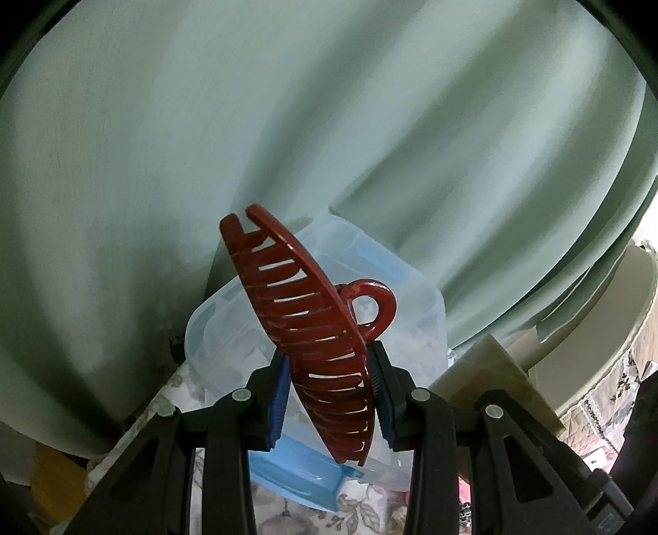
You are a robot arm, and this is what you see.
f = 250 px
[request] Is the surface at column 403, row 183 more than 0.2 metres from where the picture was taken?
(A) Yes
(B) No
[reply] (A)
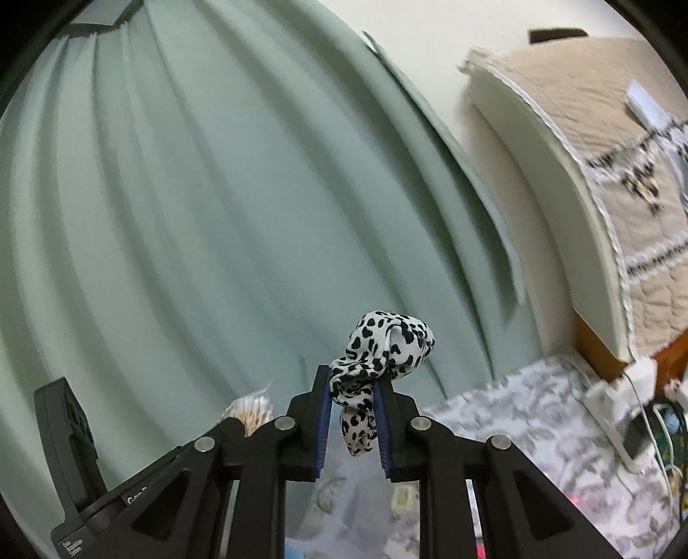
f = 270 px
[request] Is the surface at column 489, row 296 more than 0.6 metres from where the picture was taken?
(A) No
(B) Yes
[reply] (A)
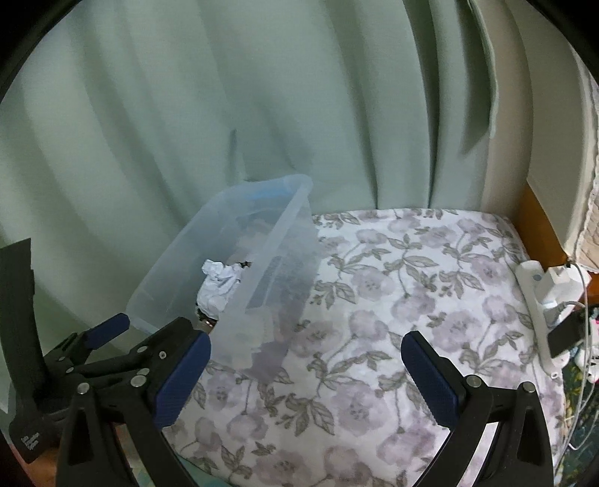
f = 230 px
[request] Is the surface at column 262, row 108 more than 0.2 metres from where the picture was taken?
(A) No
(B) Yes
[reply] (B)
